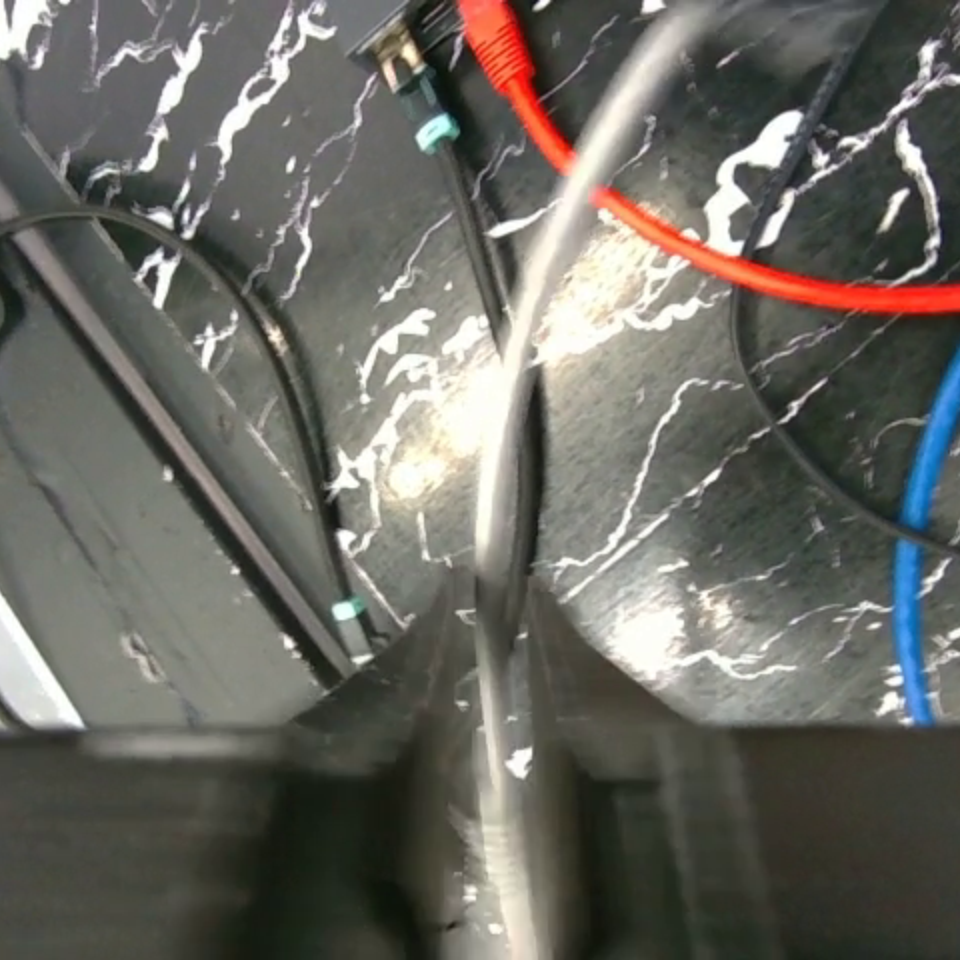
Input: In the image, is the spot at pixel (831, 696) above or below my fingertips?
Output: below
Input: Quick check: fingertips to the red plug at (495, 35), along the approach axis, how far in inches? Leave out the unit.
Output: 6.5
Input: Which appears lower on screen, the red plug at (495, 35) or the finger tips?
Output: the finger tips
